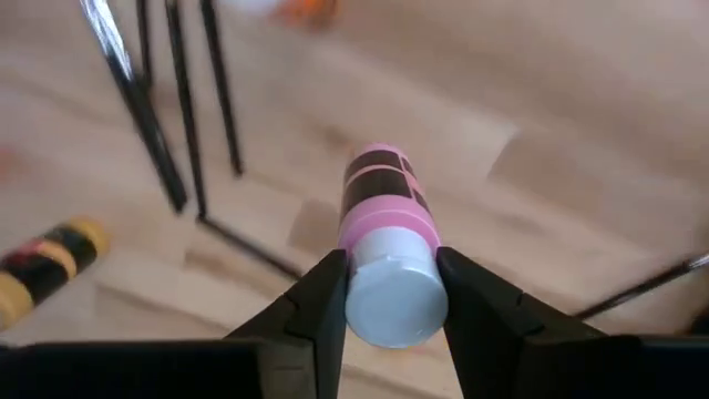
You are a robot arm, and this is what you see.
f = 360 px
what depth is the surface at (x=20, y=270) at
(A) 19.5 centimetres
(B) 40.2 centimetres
(A)
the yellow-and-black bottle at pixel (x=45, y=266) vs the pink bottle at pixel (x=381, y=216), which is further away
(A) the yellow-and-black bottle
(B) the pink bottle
(A)
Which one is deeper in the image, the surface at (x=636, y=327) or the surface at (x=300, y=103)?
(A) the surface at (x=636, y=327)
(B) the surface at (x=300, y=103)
(A)
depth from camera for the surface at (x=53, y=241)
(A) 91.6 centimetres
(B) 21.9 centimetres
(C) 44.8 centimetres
(B)
